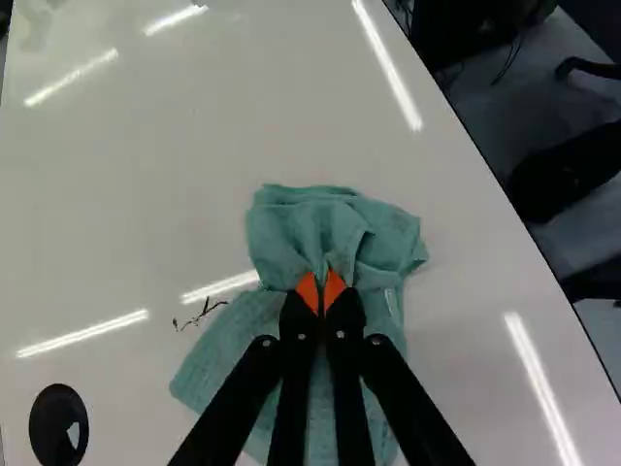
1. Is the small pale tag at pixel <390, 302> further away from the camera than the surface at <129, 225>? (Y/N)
N
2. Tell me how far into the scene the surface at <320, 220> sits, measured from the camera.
It's roughly 0.20 m from the lens.
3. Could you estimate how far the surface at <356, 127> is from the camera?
It's roughly 0.23 m from the lens.
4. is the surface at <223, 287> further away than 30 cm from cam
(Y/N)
N
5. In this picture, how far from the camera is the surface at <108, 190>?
About 0.26 m from the camera.
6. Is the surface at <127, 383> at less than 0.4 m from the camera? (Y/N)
Y
